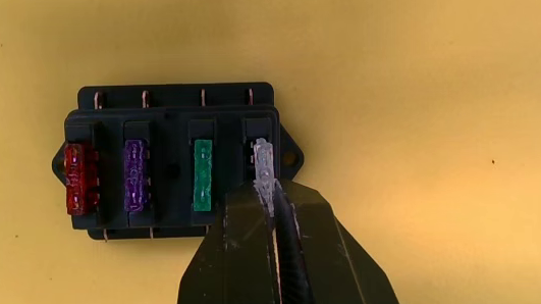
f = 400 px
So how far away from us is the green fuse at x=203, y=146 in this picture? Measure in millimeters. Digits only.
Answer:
112
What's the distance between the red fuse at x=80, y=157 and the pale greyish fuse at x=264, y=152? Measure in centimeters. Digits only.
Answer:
5.2
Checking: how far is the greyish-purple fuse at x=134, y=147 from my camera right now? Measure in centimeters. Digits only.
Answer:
11.4
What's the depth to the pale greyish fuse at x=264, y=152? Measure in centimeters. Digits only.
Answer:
10.8
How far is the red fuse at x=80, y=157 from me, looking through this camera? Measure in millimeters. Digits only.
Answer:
113
